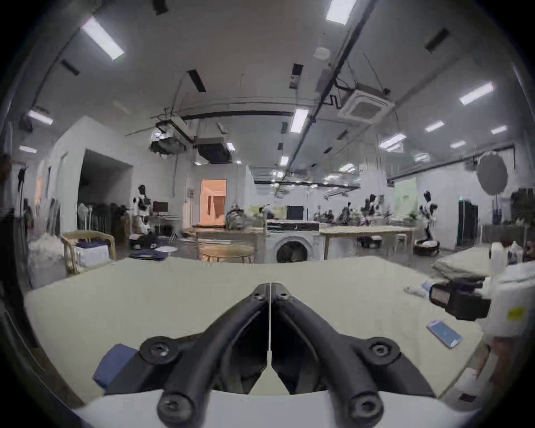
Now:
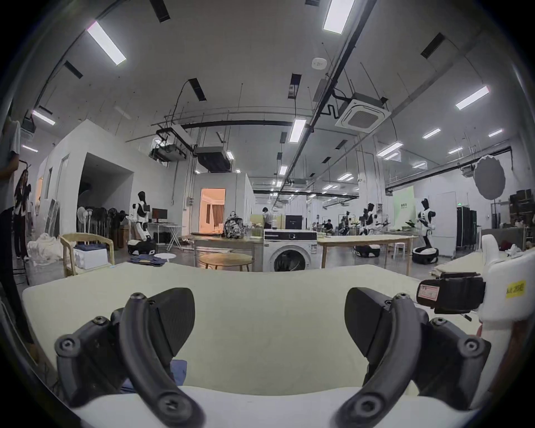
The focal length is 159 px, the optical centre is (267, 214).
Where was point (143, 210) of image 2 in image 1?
[143, 204]
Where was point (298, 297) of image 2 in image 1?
[301, 290]
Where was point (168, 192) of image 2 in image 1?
[169, 185]
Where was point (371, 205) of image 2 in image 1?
[373, 196]
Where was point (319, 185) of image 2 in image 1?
[321, 175]
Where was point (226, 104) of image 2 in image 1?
[225, 95]
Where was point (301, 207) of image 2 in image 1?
[302, 198]
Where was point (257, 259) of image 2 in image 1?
[260, 250]
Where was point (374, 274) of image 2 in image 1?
[375, 268]
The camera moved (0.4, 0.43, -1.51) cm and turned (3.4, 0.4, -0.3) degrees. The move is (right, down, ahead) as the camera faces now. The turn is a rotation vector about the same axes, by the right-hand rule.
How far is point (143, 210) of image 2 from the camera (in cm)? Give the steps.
Match in image 1: (143, 204)
Lens distortion: too large to triangulate
Estimated depth ≈ 304.8 cm
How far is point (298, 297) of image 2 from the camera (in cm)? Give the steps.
Match in image 1: (301, 290)
Lens distortion: too large to triangulate
Estimated depth ≈ 70.1 cm
